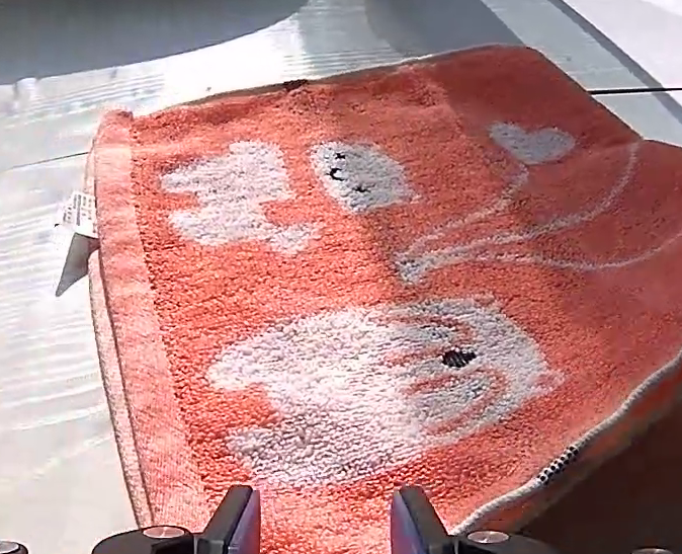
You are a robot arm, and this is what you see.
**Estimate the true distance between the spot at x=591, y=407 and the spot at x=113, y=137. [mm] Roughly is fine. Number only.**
236

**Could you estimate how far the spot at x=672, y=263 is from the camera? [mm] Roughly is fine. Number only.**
235

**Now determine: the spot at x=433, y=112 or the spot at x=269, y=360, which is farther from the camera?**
spot at x=433, y=112

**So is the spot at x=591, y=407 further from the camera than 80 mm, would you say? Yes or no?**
Yes

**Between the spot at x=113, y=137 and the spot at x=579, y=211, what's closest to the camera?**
spot at x=579, y=211

